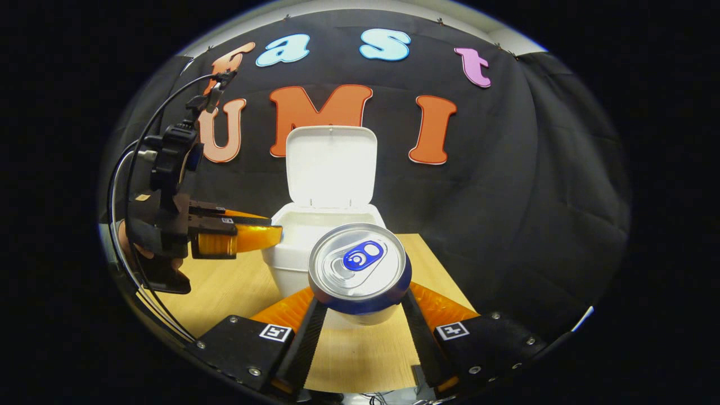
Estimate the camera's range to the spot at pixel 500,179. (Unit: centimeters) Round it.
52
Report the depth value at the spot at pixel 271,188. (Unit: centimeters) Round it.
63
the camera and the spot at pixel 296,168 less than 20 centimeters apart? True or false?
False.
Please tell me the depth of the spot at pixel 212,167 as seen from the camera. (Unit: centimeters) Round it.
57
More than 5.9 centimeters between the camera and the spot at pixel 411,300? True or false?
True.
